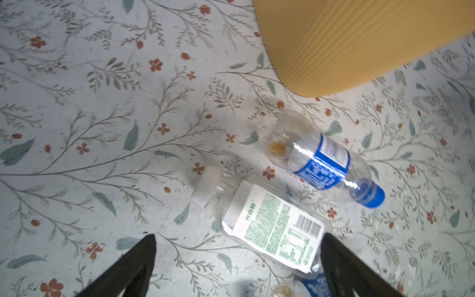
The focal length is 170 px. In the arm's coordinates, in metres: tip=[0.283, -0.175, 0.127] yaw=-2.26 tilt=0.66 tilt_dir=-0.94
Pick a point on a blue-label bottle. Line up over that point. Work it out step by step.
Blue-label bottle: at (326, 162)
Going straight down, the gripper lands at: (221, 217)
Gap right in the picture ≈ 0.108 m
Gap up in the picture ≈ 0.051 m
Picture right, in the arm's axes = (cos(yaw), sin(yaw)) = (cos(-2.26), sin(-2.26)) = (-0.636, -0.772)
Picture up, in the arm's axes = (-sin(yaw), cos(yaw)) = (0.772, -0.636)
Move = gap right × picture right + gap up × picture up = 0.108 × (-0.636, -0.772) + 0.051 × (0.772, -0.636) = (-0.029, -0.116) m
Goal = tip + move = (0.283, -0.175) + (-0.029, -0.116) = (0.254, -0.291) m
Distance to move = √((-0.029)² + (-0.116)²) = 0.120 m
Lined up before moving (within 0.02 m)? 0.120 ≥ 0.02, so no
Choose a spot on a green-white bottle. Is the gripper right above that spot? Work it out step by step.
Green-white bottle: at (274, 229)
Going straight down, the gripper lands at: (221, 217)
Gap right in the picture ≈ 0.056 m
Gap up in the picture ≈ -0.012 m
Picture right, in the arm's axes = (cos(yaw), sin(yaw)) = (cos(-2.26), sin(-2.26)) = (-0.636, -0.772)
Picture up, in the arm's axes = (-sin(yaw), cos(yaw)) = (0.772, -0.636)
Move = gap right × picture right + gap up × picture up = 0.056 × (-0.636, -0.772) + (-0.012) × (0.772, -0.636) = (-0.045, -0.036) m
Goal = tip + move = (0.283, -0.175) + (-0.045, -0.036) = (0.238, -0.211) m
Distance to move = √((-0.045)² + (-0.036)²) = 0.058 m
Lined up (within 0.02 m)? 0.058 ≥ 0.02, so no
